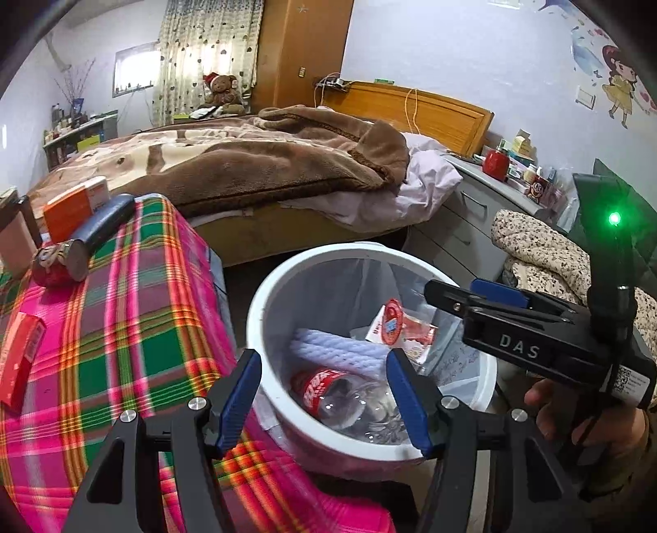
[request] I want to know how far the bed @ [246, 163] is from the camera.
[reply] about 560 mm
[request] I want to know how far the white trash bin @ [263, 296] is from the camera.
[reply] about 222 mm
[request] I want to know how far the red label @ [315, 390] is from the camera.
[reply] about 228 mm
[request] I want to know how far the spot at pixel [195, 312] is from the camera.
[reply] about 212 mm
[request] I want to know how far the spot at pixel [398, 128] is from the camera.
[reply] about 1162 mm
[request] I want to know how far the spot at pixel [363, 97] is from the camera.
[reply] about 1323 mm
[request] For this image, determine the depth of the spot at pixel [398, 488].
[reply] about 232 mm
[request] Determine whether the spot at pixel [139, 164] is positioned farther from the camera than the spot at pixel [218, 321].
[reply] yep
